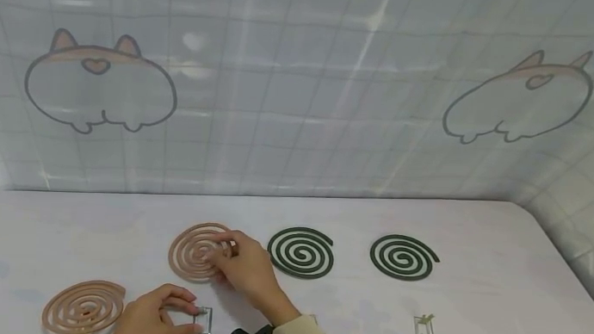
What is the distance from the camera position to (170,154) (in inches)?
25.43

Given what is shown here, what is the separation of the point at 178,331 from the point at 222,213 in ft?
0.874

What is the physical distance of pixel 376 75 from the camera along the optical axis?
23.63 inches

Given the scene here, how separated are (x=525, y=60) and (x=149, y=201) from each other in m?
0.610

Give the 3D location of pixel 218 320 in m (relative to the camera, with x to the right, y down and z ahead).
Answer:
(-0.109, 0.243, 0.540)

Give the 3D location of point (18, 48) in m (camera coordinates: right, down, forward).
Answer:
(-0.353, -0.170, 0.478)

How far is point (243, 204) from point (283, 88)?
9.93 inches

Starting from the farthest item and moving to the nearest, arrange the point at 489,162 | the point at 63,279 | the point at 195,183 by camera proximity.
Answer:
the point at 489,162, the point at 195,183, the point at 63,279

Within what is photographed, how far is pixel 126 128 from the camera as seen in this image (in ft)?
1.937

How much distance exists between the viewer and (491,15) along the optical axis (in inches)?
22.52

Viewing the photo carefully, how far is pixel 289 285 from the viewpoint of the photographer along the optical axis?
23.99 inches

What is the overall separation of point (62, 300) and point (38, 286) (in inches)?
2.44

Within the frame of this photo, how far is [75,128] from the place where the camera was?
57.4 centimetres

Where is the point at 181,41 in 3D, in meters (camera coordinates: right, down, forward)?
(-0.146, -0.175, 0.513)

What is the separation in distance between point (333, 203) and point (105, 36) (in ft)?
1.610

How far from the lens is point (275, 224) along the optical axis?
696mm

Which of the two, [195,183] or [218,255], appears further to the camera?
[195,183]

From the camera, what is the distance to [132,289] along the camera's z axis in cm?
54.8

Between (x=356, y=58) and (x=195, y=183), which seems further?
(x=195, y=183)

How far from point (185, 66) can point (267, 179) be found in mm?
270

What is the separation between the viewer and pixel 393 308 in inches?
24.10

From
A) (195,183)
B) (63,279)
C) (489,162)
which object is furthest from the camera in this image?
(489,162)

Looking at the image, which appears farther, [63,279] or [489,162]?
[489,162]
